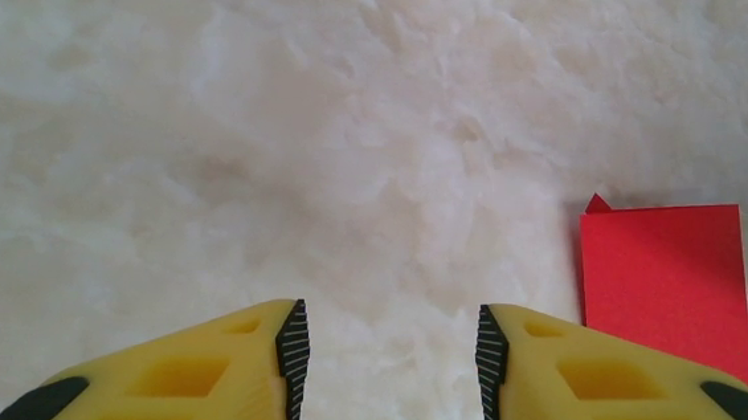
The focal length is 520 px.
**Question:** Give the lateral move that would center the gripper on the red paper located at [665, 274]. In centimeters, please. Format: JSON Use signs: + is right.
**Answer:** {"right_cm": 13.4}

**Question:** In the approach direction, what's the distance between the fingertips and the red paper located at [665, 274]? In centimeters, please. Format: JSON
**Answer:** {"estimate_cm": 13.0}

